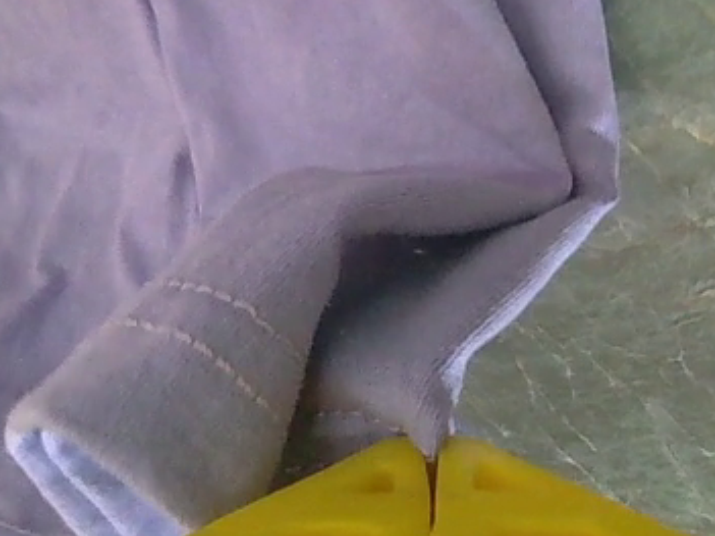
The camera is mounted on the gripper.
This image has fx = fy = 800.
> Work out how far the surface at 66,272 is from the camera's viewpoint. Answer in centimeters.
22.3 centimeters
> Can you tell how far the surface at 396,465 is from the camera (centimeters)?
8.5 centimeters
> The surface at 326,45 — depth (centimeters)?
15.4 centimeters
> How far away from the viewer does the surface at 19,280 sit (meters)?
0.220 meters
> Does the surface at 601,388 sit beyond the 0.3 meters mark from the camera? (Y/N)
N
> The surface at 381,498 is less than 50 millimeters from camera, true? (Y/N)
N
